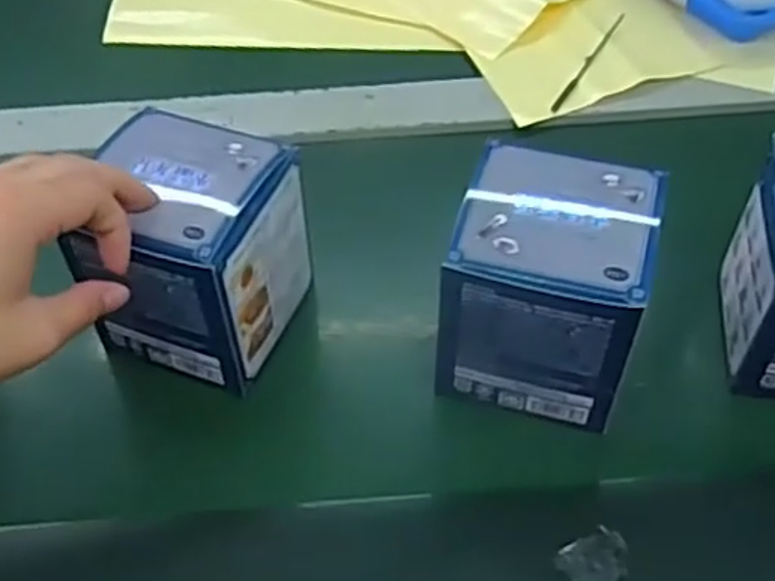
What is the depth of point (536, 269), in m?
0.351
